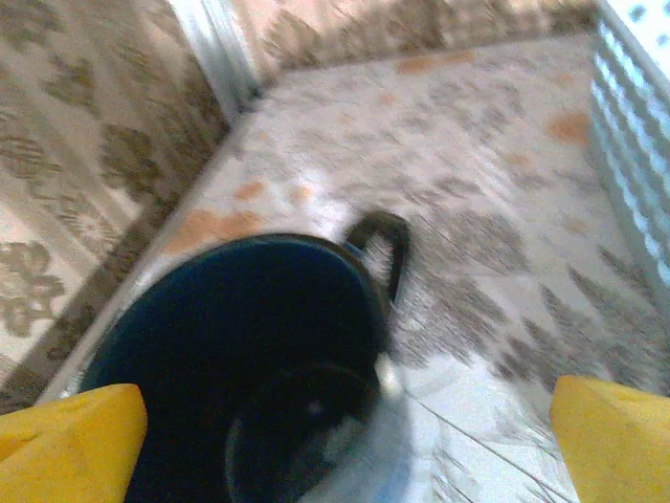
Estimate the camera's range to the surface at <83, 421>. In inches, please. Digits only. 3.0
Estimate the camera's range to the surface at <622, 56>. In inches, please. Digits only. 7.3
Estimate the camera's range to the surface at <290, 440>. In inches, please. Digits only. 6.6
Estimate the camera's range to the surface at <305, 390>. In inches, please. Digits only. 7.0
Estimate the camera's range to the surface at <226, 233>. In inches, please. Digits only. 11.2
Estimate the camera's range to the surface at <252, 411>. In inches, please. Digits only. 6.9
